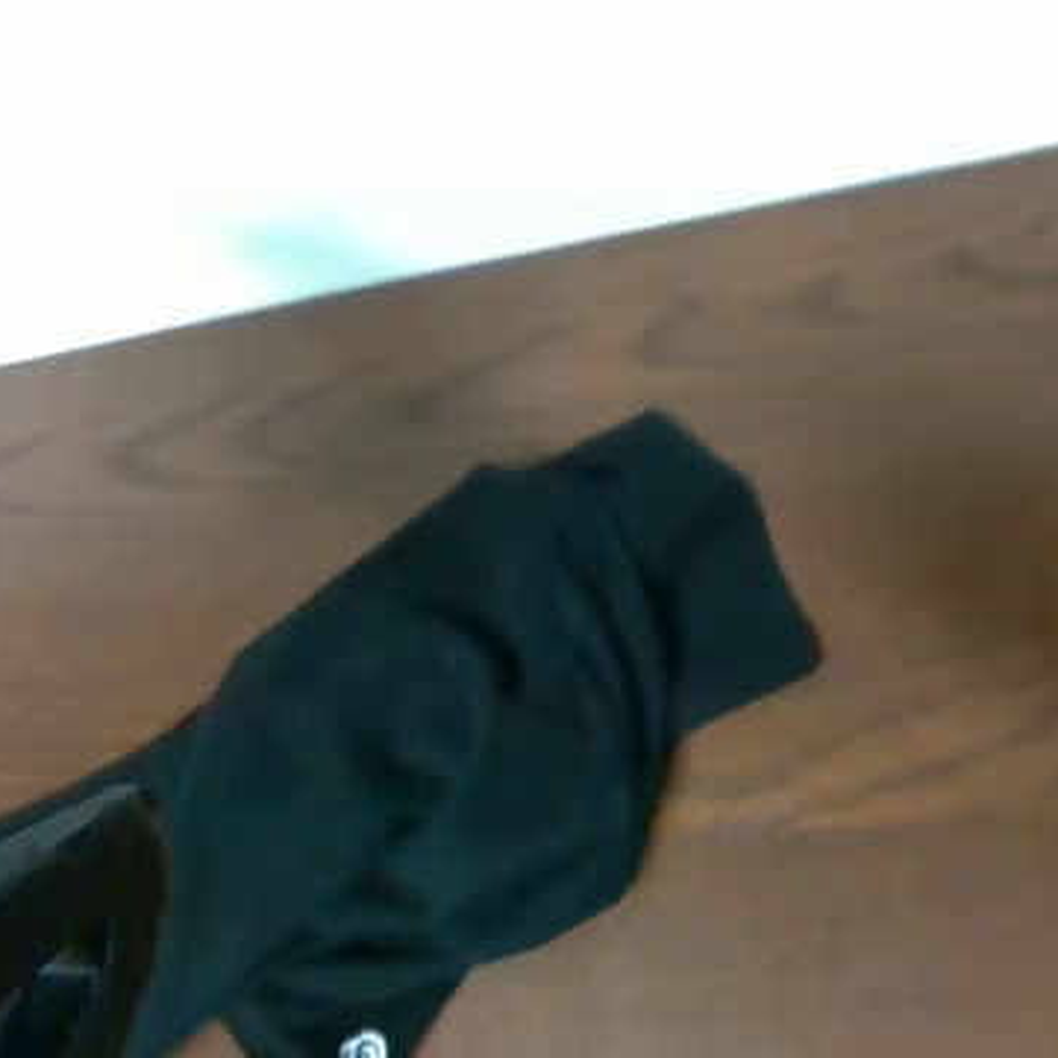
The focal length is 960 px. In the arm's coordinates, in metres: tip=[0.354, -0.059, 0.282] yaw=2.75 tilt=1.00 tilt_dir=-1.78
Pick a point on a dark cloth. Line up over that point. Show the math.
Dark cloth: pixel (404, 783)
Spot straight below the gripper: (862, 1040)
Error right in the picture ≈ -0.169 m
Error up in the picture ≈ 0.092 m
Picture right, in the arm's axes = (cos(yaw), sin(yaw)) = (cos(2.75), sin(2.75)) = (-0.924, 0.382)
Picture up, in the arm's axes = (-sin(yaw), cos(yaw)) = (-0.382, -0.924)
Move = error right × picture right + error up × picture up = -0.169 × (-0.924, 0.382) + 0.092 × (-0.382, -0.924) = (0.121, -0.150) m
Goal = tip + move = (0.354, -0.059) + (0.121, -0.150) = (0.475, -0.209) m
Distance to move = √(0.121² + (-0.150)²) = 0.193 m
Lined up to begin with (within 0.02 m)? 0.193 ≥ 0.02, so no
